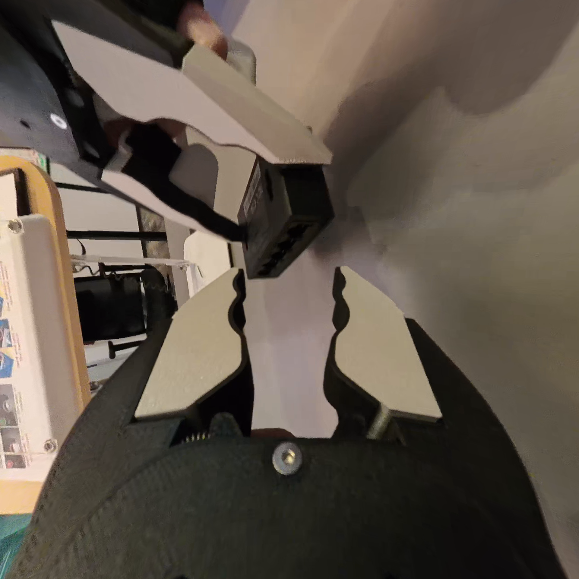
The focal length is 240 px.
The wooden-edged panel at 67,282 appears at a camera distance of 0.23 m.
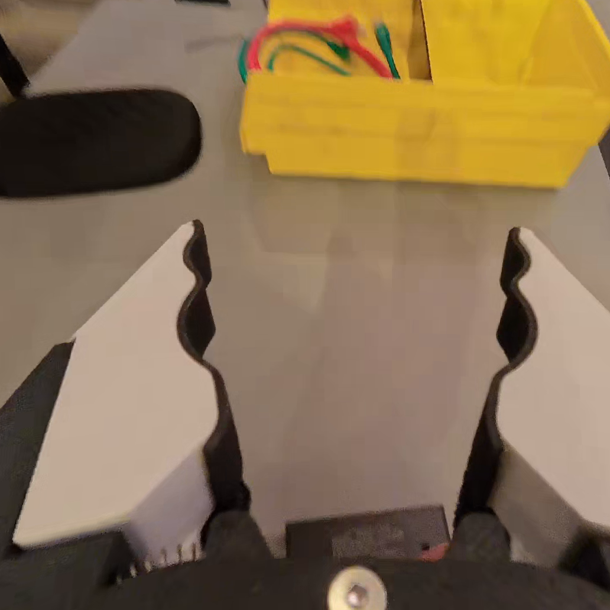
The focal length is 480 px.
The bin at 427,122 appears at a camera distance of 0.35 m.
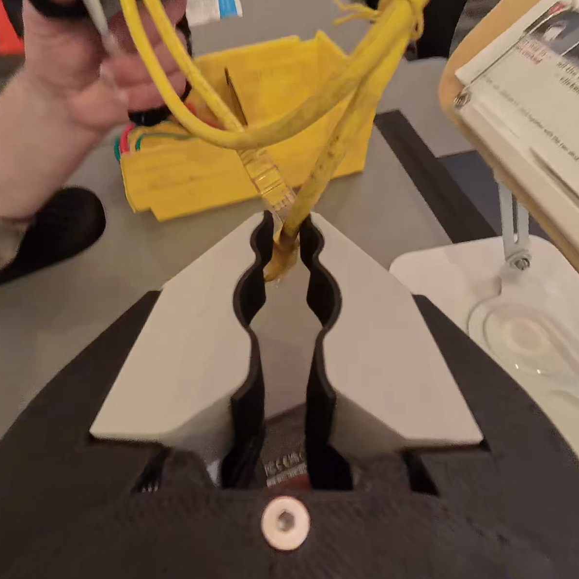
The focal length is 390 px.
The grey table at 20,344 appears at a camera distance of 0.38 m.
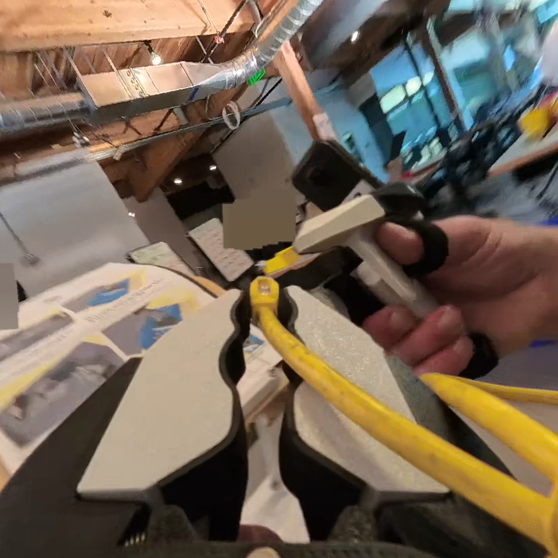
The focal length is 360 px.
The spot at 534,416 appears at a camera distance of 0.38 m.
